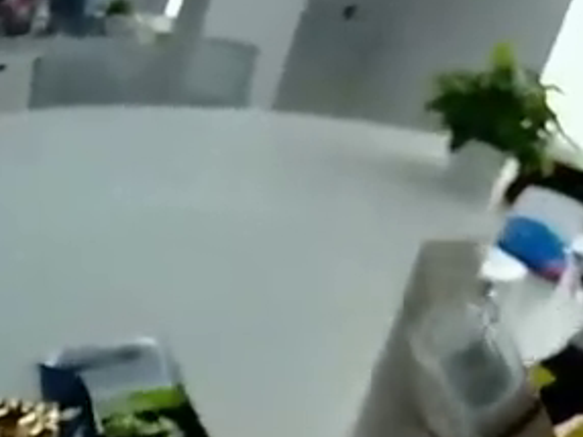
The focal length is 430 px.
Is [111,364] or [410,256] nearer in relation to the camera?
[111,364]

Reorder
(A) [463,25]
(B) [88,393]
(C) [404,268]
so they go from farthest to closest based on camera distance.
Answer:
(A) [463,25] > (C) [404,268] > (B) [88,393]

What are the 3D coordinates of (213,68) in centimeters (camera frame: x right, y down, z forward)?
(-40.0, -70.2, 195.4)

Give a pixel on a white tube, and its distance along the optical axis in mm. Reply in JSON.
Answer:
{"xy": [398, 386], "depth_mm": 205}

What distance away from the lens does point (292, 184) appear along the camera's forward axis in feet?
2.496

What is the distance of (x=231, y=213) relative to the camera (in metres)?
0.605

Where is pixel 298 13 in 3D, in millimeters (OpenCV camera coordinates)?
(-29, -1402, 2759)

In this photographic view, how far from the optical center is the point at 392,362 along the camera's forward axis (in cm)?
20.1

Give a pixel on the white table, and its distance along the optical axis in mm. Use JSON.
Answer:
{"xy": [104, 223], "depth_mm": 512}

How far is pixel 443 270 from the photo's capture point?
18.1 centimetres

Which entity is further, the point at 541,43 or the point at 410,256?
the point at 541,43

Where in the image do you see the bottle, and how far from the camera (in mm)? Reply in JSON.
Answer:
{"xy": [469, 378], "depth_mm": 113}

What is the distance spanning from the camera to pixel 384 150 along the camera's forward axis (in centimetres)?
119.6

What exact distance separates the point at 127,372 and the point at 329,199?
490mm

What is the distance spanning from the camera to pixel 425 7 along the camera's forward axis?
2591 millimetres

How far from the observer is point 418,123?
2752 millimetres

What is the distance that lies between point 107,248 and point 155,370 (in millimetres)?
197

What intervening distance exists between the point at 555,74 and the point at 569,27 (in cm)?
30.8

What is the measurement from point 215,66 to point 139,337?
71.46 inches

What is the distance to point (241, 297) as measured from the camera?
16.95 inches

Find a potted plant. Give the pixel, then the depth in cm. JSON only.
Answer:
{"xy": [494, 107], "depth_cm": 92.3}
